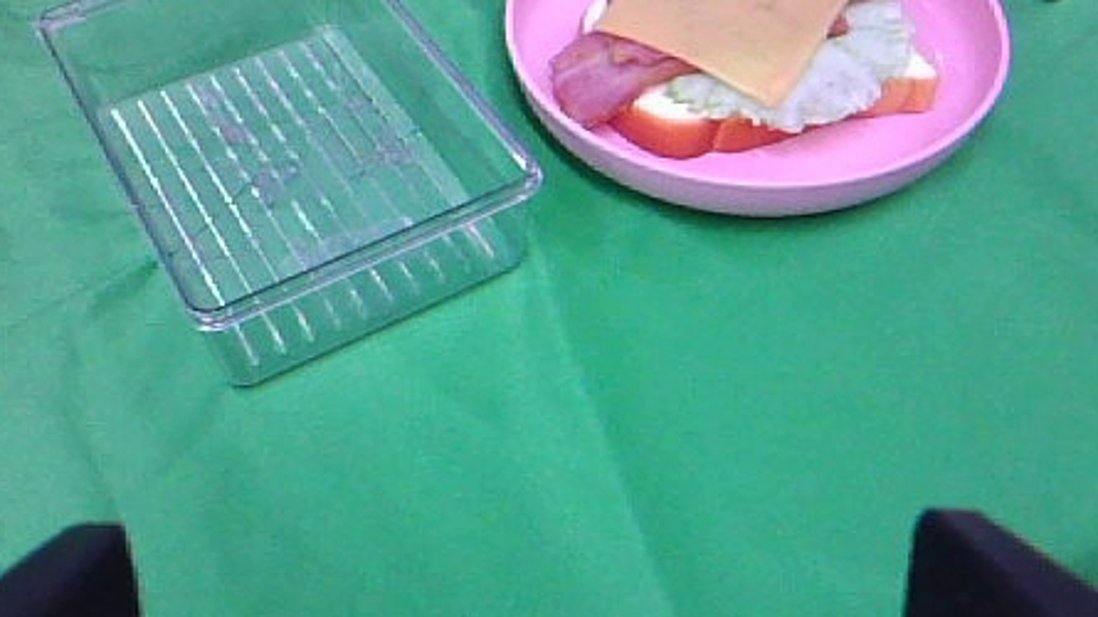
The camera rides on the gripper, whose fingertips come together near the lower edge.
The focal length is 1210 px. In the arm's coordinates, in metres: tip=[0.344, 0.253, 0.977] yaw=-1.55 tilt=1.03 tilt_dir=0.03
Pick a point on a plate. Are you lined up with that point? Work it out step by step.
Plate: at (842, 164)
Where the gripper would land, going straight down: below the image
Offset right in the image ≈ 0.135 m
Offset up in the image ≈ 0.297 m
Image right, in the arm's axes = (cos(yaw), sin(yaw)) = (cos(-1.55), sin(-1.55)) = (0.021, -1.000)
Image up, in the arm's axes = (-sin(yaw), cos(yaw)) = (1.000, 0.021)
Move = offset right × image right + offset up × image up = 0.135 × (0.021, -1.000) + 0.297 × (1.000, 0.021) = (0.300, -0.129) m
Target = tip + move = (0.344, 0.253) + (0.300, -0.129) = (0.644, 0.124) m
Distance to move = √(0.300² + (-0.129)²) = 0.327 m
Lined up (within 0.02 m)? 0.327 ≥ 0.02, so no
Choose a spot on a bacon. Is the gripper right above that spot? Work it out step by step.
Bacon: at (605, 70)
Where the gripper would land, going straight down: below the image
Offset right in the image ≈ 0.039 m
Offset up in the image ≈ 0.335 m
Image right, in the arm's axes = (cos(yaw), sin(yaw)) = (cos(-1.55), sin(-1.55)) = (0.021, -1.000)
Image up, in the arm's axes = (-sin(yaw), cos(yaw)) = (1.000, 0.021)
Move = offset right × image right + offset up × image up = 0.039 × (0.021, -1.000) + 0.335 × (1.000, 0.021) = (0.336, -0.032) m
Target = tip + move = (0.344, 0.253) + (0.336, -0.032) = (0.680, 0.221) m
Distance to move = √(0.336² + (-0.032)²) = 0.338 m
Lined up (within 0.02 m)? 0.338 ≥ 0.02, so no
